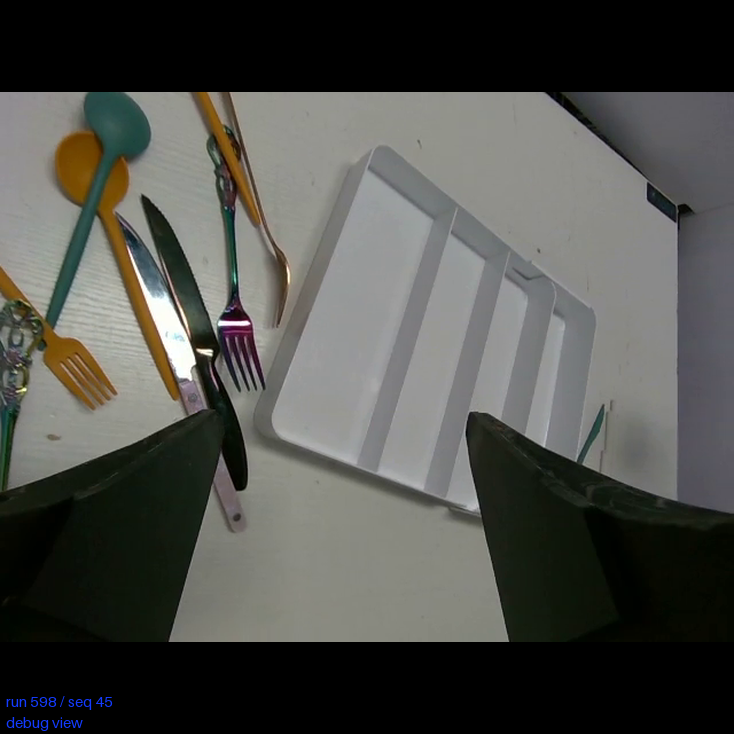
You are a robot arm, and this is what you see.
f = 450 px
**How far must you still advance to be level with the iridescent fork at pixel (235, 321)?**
about 16.0 cm

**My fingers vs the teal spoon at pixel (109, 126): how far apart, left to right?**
15.4 cm to the left

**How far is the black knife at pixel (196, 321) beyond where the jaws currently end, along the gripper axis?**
about 14.7 cm

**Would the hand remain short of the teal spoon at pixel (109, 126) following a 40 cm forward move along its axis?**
no

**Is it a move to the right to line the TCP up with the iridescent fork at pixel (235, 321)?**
no

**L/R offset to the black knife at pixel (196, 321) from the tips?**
11.1 cm to the left

